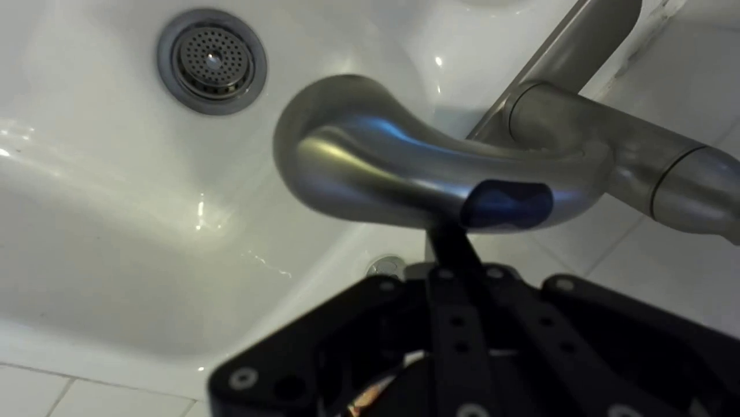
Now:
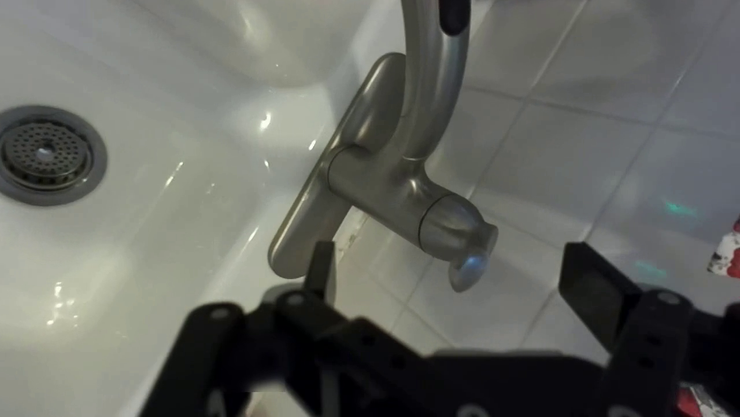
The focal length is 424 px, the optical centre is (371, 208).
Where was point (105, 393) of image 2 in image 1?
[242, 304]
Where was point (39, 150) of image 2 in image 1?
[208, 57]
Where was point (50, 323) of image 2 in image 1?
[197, 228]
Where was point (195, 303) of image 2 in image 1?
[342, 233]
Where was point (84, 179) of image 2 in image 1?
[245, 91]
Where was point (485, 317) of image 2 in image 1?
[708, 313]
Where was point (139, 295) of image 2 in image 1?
[278, 216]
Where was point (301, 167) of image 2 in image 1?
[480, 102]
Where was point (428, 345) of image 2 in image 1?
hidden
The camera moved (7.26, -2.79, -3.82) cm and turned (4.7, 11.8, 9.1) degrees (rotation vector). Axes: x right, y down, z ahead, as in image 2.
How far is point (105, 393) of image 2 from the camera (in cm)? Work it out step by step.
Same point in image 1: (242, 304)
Lens distortion: small
Without the rotation = (242, 304) rotated by (-4.7, -11.8, -9.1) degrees = (157, 381)
Disparity in x = 157 − 105 = 52 px
Pixels from centre = 157 − 371 = -214 px
Depth = (focal length × move right − pixels from centre × move ahead) ÷ disparity = (424 × 7.26 − (-214) × (-3.82)) ÷ 52 = (3078.24 − 817.48) ÷ 52 = 2260.76 ÷ 52 = 43.5 cm
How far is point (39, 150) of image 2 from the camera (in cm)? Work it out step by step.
Same point in image 1: (208, 57)
Lens distortion: small
Without the rotation = (208, 57) rotated by (-4.7, -11.8, -9.1) degrees = (81, 117)
Disparity in x = 81 − 39 = 42 px
Pixels from centre = 81 − 371 = -290 px
Depth = (focal length × move right − pixels from centre × move ahead) ÷ disparity = (424 × 7.26 − (-290) × (-3.82)) ÷ 42 = (3078.24 − 1107.8) ÷ 42 = 1970.44 ÷ 42 = 46.9 cm
